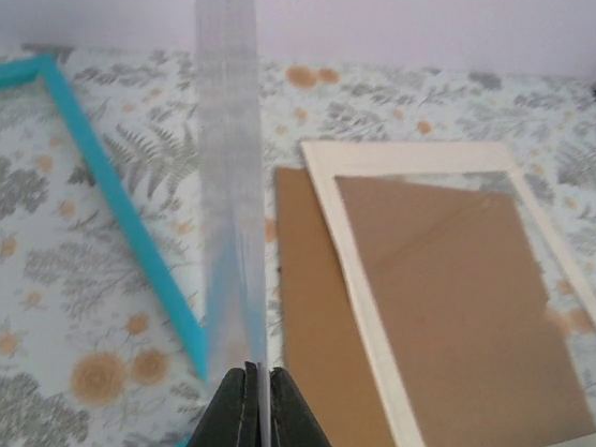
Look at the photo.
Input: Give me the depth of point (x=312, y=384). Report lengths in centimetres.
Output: 40.5 centimetres
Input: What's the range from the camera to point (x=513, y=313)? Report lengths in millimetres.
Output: 511 millimetres
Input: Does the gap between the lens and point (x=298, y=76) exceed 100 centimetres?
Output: no
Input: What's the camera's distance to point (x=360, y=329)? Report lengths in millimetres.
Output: 444 millimetres
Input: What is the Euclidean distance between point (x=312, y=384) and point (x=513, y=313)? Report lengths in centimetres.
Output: 24.2 centimetres
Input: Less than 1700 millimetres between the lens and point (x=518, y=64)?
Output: yes
